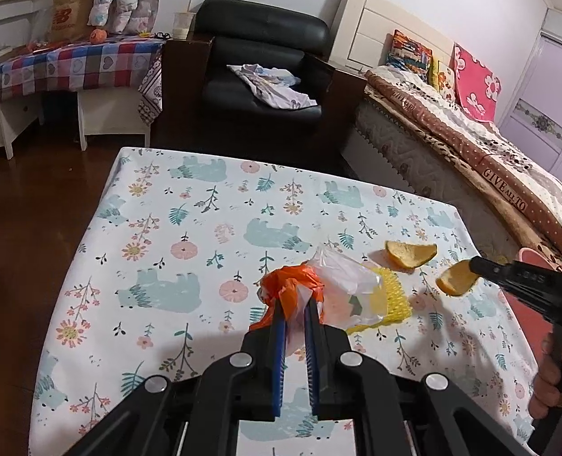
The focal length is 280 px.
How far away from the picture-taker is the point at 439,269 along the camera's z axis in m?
0.301

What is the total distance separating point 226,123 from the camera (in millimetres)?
1111

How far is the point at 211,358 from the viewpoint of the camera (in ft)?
0.548

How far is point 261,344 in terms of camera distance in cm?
8.4

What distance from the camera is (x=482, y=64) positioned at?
5.464ft

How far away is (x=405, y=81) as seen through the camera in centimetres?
120.8

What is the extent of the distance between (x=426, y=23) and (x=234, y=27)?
1.376m

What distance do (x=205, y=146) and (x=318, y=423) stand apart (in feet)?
3.926

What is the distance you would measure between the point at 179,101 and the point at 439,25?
6.614ft

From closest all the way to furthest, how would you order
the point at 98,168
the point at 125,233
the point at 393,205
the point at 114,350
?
the point at 114,350, the point at 125,233, the point at 393,205, the point at 98,168

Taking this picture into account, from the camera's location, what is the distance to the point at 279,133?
1.205m

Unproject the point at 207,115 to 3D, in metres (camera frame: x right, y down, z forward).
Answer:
(-0.313, -0.476, 1.073)

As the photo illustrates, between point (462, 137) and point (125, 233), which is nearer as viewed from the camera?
point (125, 233)

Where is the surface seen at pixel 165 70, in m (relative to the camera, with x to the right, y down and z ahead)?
(-0.469, -0.630, 0.906)

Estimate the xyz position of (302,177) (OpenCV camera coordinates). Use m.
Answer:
(0.027, -0.065, 0.346)

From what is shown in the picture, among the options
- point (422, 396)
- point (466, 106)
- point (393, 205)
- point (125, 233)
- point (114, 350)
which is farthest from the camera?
point (466, 106)

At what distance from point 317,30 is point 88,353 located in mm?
1828

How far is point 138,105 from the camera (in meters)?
1.007

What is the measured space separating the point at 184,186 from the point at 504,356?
41.5 cm

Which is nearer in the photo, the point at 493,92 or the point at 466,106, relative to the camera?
the point at 466,106

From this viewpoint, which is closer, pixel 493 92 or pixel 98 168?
pixel 98 168

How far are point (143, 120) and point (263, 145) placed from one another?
1.848 feet

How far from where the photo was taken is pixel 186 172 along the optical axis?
11.76 inches
